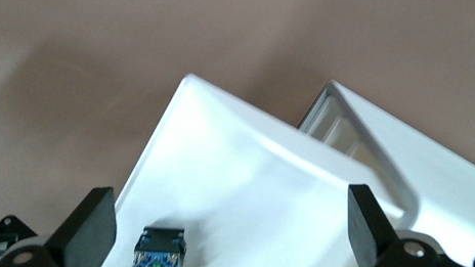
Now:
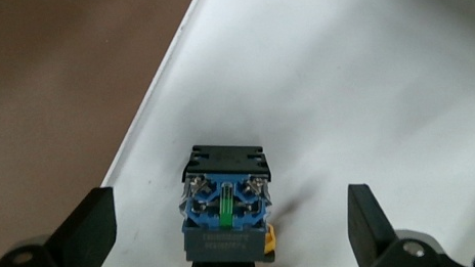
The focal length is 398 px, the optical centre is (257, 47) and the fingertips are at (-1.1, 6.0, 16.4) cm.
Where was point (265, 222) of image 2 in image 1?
out of view
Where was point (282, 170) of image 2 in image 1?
[198, 242]
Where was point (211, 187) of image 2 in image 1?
[148, 258]
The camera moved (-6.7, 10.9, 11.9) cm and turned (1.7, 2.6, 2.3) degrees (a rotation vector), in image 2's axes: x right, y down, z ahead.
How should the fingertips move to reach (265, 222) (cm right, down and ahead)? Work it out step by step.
Same point in image 1: out of view, so can't triangulate
Depth ≈ 16.2 cm
Right of the camera = (x - centre x) × depth / focal length = (265 - 257) × 16.2 / 398 = 0.3 cm
Down from the camera = (y - centre y) × depth / focal length = (222 - 47) × 16.2 / 398 = 7.1 cm
From the fingertips = (right, down, depth) - fingertips = (0.3, 7.1, 16.2) - (-1.1, 6.0, 16.4) = (1.4, 1.1, -0.2) cm
Between the fingers? maybe
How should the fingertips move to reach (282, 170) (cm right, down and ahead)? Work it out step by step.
Same point in image 1: (198, 242)
Lens distortion: small
Without the rotation = (198, 242) rotated by (-1.7, -2.6, -2.3) degrees = (187, 261)
Shift in x = 187 - 282 = -95 px
Pixels from centre = 187 - 257 = -70 px
Depth = (focal length × move right - pixels from centre × move ahead) / shift = (398 × (-6.7) - (-70) × 11.9) / (-95) = (-2666.6 - (-833)) / (-95) = -1833.6 / (-95) = 19.3 cm
Right of the camera = (x - centre x) × depth / focal length = (282 - 257) × 19.3 / 398 = 1.2 cm
Down from the camera = (y - centre y) × depth / focal length = (170 - 47) × 19.3 / 398 = 6.0 cm
From the fingertips = (right, down, depth) - fingertips = (1.2, 6.0, 19.3) - (-1.1, 6.0, 16.4) = (2.3, 0.0, 2.9) cm
Between the fingers? no
